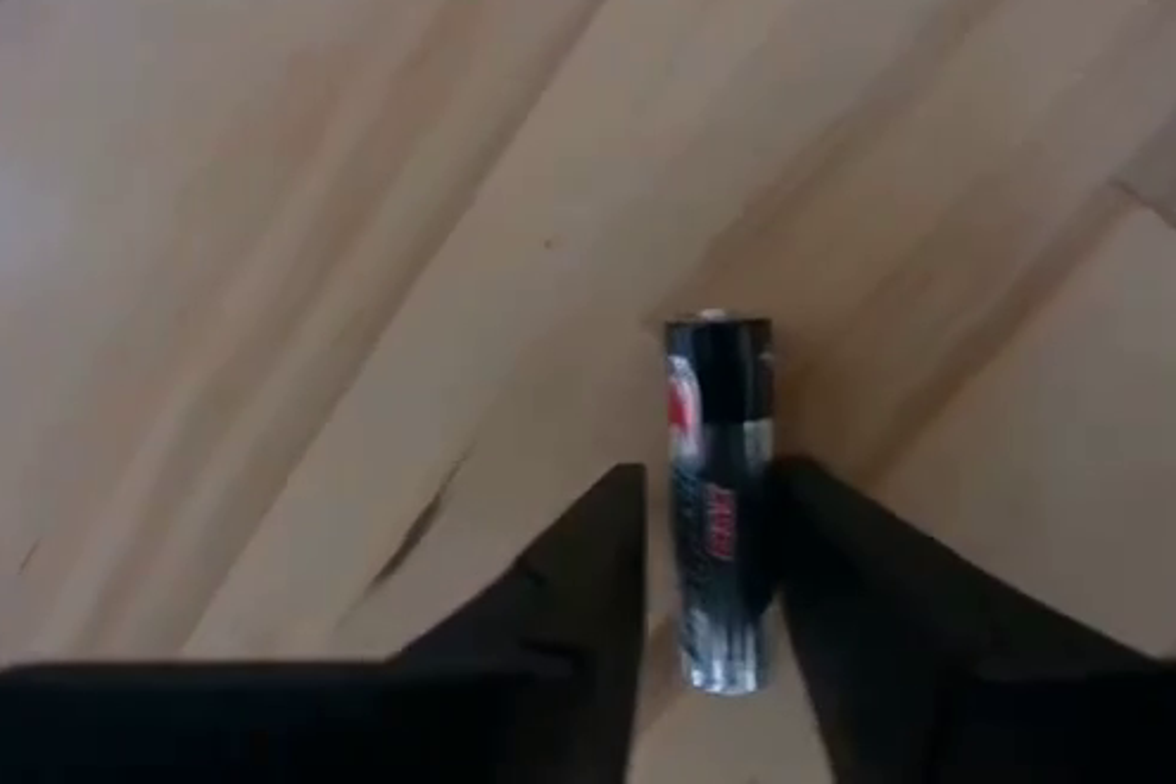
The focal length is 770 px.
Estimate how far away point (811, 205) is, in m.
0.100
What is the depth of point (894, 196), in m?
0.098
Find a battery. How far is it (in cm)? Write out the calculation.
Location: (716, 343)
Edges: (718, 311), (729, 694)
Size in the image = √((729 − 718)² + (694 − 311)²) = 383 px
Actual size ≈ 4.9 cm
Depth = focal length × actual size / size in the image = 770 × 4.9 / 383 = 9.9 cm
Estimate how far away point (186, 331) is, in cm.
12.4
